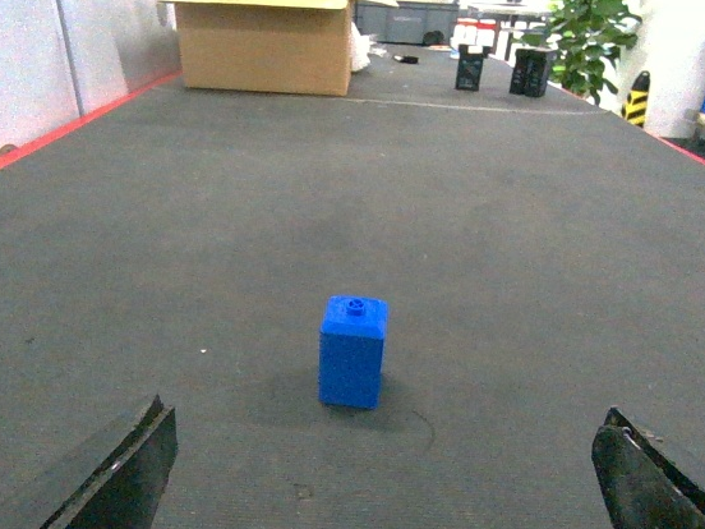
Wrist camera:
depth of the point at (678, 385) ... 42.3 cm.
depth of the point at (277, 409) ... 37.5 cm.
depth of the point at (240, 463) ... 33.2 cm.
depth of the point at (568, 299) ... 53.8 cm.
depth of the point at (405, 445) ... 35.1 cm.
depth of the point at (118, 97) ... 130.7 cm.
